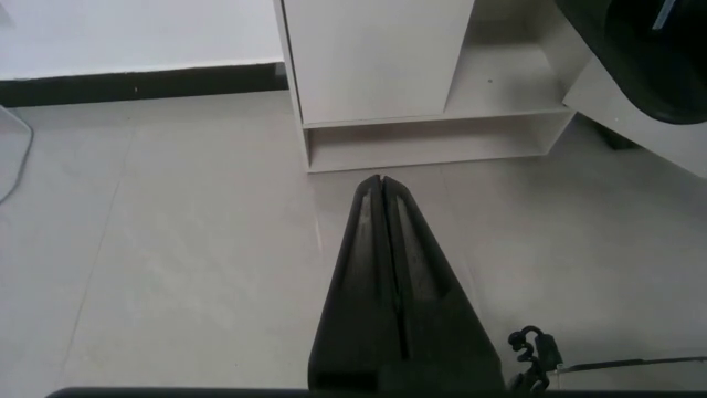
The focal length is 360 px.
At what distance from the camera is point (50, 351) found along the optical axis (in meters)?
0.505

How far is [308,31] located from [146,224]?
0.419m

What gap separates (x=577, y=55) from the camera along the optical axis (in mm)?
540

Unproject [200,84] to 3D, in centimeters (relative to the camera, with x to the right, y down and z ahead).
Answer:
(-30.9, -24.8, 74.3)

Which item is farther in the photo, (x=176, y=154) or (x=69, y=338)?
(x=176, y=154)

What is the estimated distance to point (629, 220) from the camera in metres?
0.626

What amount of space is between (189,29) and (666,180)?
3.031 ft

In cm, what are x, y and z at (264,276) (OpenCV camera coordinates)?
(-13.4, 11.1, 56.3)

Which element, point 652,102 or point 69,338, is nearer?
point 652,102

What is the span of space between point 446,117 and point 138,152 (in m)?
0.568

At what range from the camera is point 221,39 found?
2.223 ft

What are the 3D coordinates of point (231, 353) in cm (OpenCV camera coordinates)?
(-16.6, 20.5, 50.3)

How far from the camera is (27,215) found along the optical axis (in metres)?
0.619

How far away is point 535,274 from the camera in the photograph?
0.573m

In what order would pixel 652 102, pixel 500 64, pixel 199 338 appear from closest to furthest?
1. pixel 652 102
2. pixel 199 338
3. pixel 500 64

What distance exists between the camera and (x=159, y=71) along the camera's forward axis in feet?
2.338

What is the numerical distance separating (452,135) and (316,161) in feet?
0.863

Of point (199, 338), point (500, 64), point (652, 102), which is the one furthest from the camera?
point (500, 64)

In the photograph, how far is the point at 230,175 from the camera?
663 millimetres

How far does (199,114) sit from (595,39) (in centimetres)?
67.8

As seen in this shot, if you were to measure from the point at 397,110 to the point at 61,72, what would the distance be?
0.655m

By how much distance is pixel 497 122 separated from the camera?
70.1cm

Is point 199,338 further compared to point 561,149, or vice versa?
point 561,149
